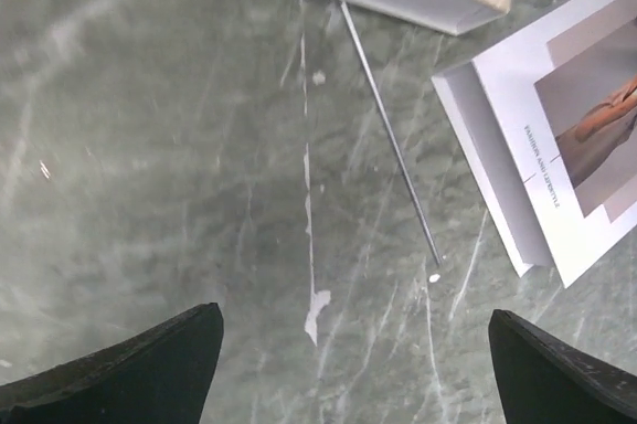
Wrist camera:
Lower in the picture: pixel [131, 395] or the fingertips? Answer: Pixel [131, 395].
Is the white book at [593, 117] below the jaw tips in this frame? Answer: No.
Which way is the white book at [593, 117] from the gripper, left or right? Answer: Right.
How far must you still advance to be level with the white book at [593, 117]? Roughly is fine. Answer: 18 centimetres.
